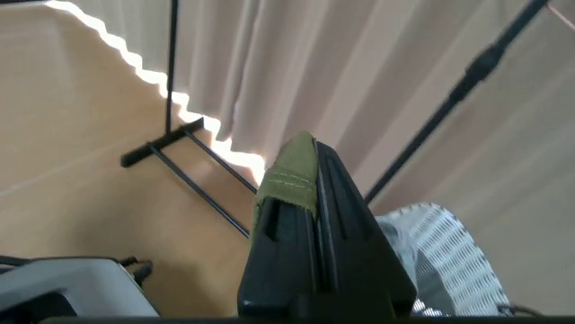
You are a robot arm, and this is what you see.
**How far is the spot at 163,225 from where the picture was taken? A rough figure will do. Write numbers in words.**
Ninety-one centimetres

**Please determine how far apart the spot at 489,208 and the spot at 59,164 are. A rough figure will do. Write numbers in words.**
One hundred thirty centimetres

**Of the spot at 526,100 and the spot at 340,106, which has the smaller depth?**
The spot at 526,100

